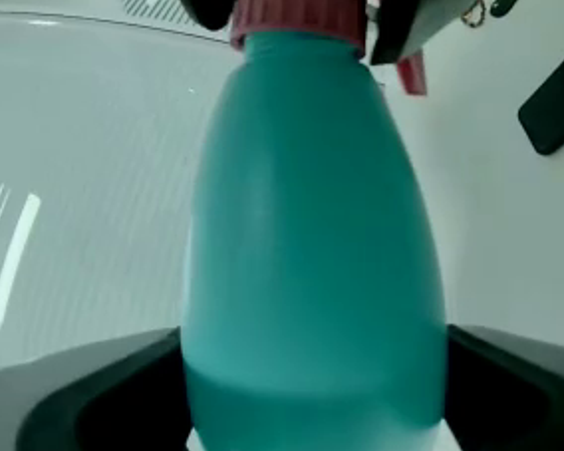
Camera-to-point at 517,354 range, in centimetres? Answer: The point at 517,354 has a depth from the camera of 6.1 centimetres.
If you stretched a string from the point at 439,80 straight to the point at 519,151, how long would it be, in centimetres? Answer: The straight-line distance between the point at 439,80 and the point at 519,151 is 24.5 centimetres.
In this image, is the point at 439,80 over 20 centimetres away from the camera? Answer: yes
